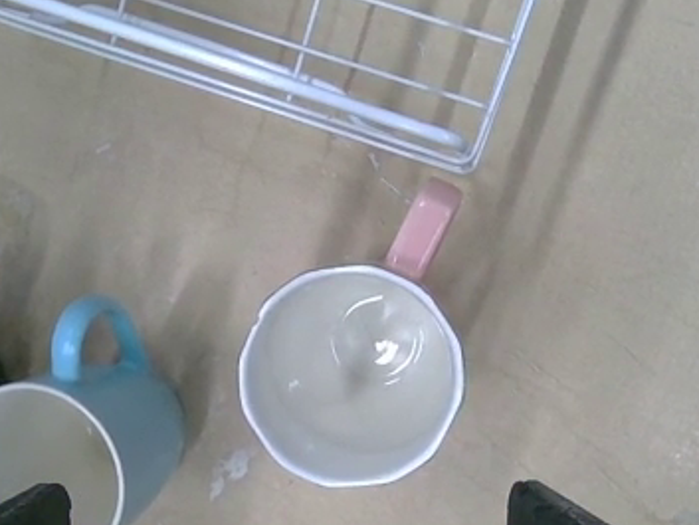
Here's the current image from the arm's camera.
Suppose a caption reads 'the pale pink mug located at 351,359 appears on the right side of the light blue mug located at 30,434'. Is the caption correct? yes
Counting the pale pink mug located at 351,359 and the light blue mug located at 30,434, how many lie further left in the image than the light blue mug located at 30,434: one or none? none
